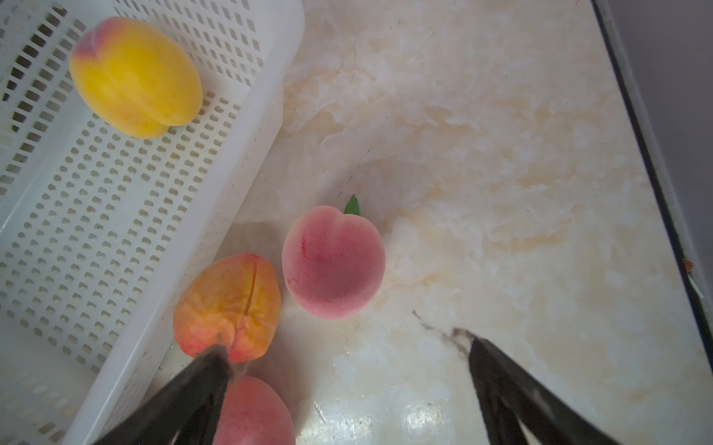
In the gripper's own coordinates, how far up or down is the yellow peach seen at 134,75 from its approach axis?
[A] up: 9cm
[B] down: 9cm
-> A
From the wrist camera, does the white basket seen at 120,209 show up left or right of the gripper?
[A] left
[B] right
-> A
Operator check: the yellow peach seen at 134,75 left or right of TCP?
[A] left
[B] right
-> A
What distance along the pointing axis separates the jaws from the yellow peach seen at 134,75?
[A] 58cm
[B] 14cm
[C] 116cm
[D] 28cm
-> B
